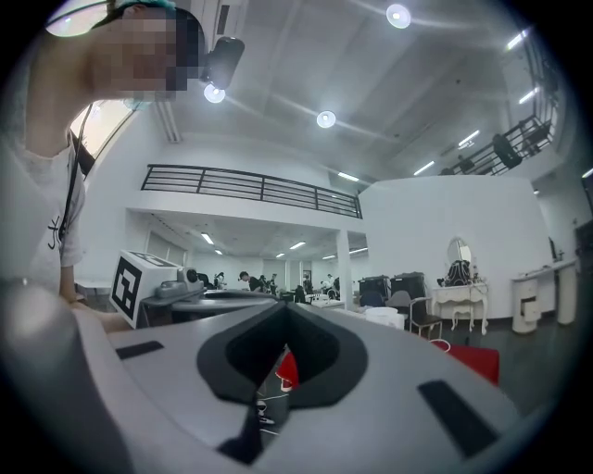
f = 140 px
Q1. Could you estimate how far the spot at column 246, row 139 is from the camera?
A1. About 359.9 cm

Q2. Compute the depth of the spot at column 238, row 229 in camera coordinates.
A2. About 386.5 cm

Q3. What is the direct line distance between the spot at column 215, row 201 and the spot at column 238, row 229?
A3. About 127.8 cm

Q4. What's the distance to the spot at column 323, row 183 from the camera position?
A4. About 412.2 cm

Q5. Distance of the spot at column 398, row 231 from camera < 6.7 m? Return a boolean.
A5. True

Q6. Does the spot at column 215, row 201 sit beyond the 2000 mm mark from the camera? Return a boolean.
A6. True

